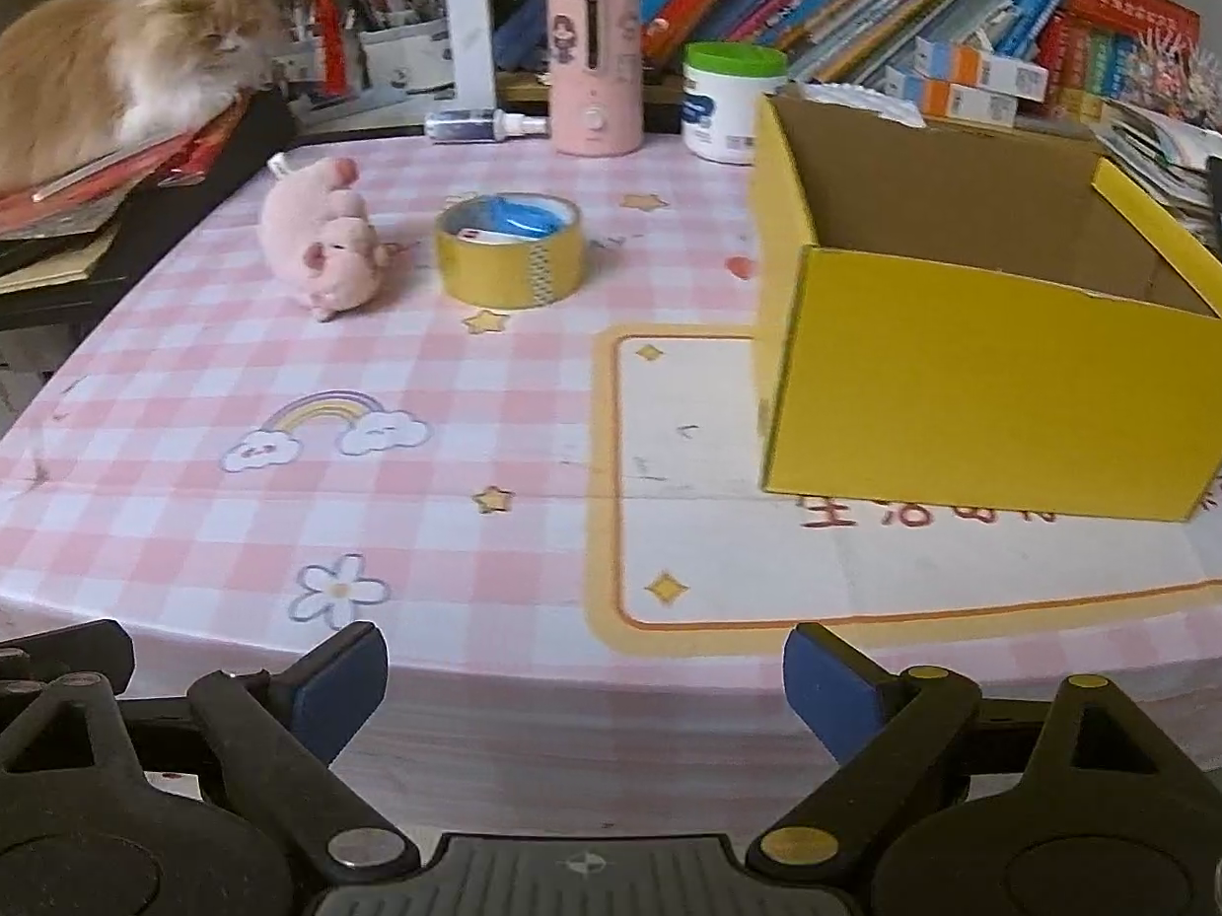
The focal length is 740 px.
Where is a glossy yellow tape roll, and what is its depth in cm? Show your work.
Pixel: (508, 251)
Edge pixels: (435, 257), (586, 248)
Span in pixels = √((586 - 435)² + (257 - 248)²) = 151 px
True span ≈ 8.9 cm
Depth = focal length × true span / span in pixels = 740 × 8.9 / 151 = 43.6 cm
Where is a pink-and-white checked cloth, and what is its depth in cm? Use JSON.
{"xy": [431, 494], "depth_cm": 31.2}
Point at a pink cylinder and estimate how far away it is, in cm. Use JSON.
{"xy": [595, 66], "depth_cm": 55.6}
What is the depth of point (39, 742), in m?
0.064
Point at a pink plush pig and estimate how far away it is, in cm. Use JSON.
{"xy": [325, 242], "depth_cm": 39.6}
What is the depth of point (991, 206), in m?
0.393
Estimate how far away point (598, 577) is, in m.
0.277
